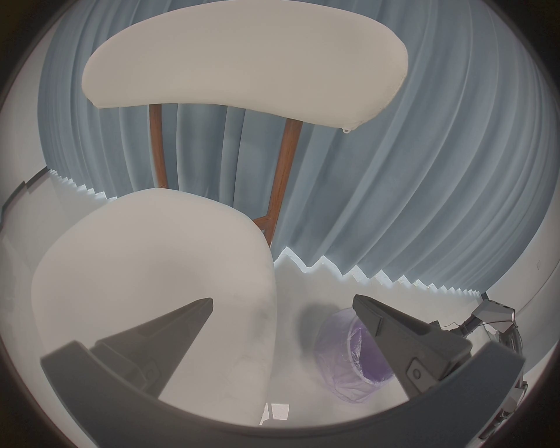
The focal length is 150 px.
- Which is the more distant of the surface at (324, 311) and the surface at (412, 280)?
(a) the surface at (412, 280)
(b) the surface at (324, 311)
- (a) the surface at (412, 280)
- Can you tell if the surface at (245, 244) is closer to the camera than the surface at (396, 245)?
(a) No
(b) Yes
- (b) Yes
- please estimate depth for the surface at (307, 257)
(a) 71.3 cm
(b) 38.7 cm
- (a) 71.3 cm
